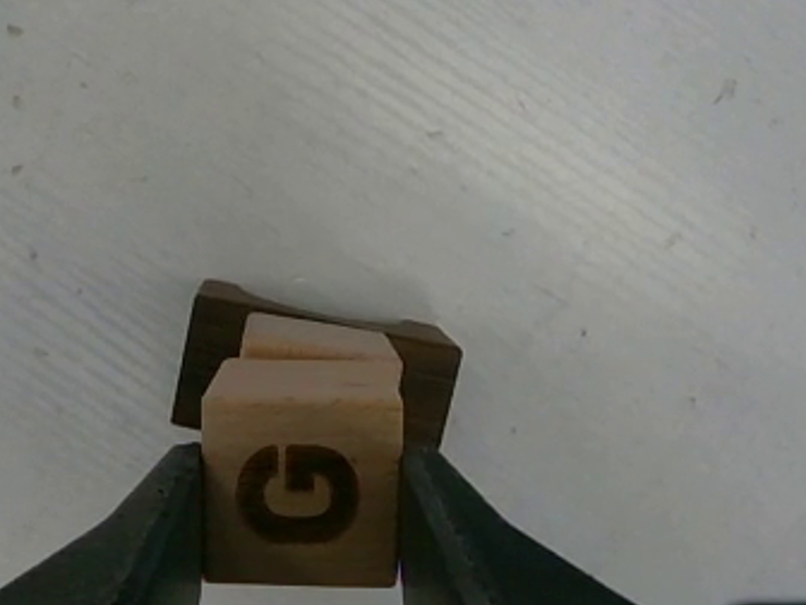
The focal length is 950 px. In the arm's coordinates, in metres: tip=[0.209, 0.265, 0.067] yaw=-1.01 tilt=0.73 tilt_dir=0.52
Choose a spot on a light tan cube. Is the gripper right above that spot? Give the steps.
Light tan cube: pixel (298, 507)
Where the gripper would land: (308, 448)
Offset right in the image ≈ -0.001 m
Offset up in the image ≈ -0.006 m
Image right, in the arm's axes = (cos(yaw), sin(yaw)) = (cos(-1.01), sin(-1.01)) = (0.532, -0.847)
Image up, in the arm's axes = (-sin(yaw), cos(yaw)) = (0.847, 0.532)
Move = offset right × image right + offset up × image up = -0.001 × (0.532, -0.847) + (-0.006) × (0.847, 0.532) = (-0.006, -0.002) m
Goal = tip + move = (0.209, 0.265) + (-0.006, -0.002) = (0.203, 0.263) m
Distance to move = √((-0.006)² + (-0.002)²) = 0.006 m
Lined up (within 0.02 m)? 0.006 < 0.02, so yes
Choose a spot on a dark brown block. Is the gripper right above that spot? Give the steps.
Dark brown block: pixel (435, 375)
Where the gripper would land: (308, 448)
Offset right in the image ≈ 0.027 m
Offset up in the image ≈ 0.003 m
Image right, in the arm's axes = (cos(yaw), sin(yaw)) = (cos(-1.01), sin(-1.01)) = (0.532, -0.847)
Image up, in the arm's axes = (-sin(yaw), cos(yaw)) = (0.847, 0.532)
Move = offset right × image right + offset up × image up = 0.027 × (0.532, -0.847) + 0.003 × (0.847, 0.532) = (0.017, -0.021) m
Goal = tip + move = (0.209, 0.265) + (0.017, -0.021) = (0.226, 0.244) m
Distance to move = √(0.017² + (-0.021)²) = 0.027 m
Lined up (within 0.02 m)? 0.027 ≥ 0.02, so no
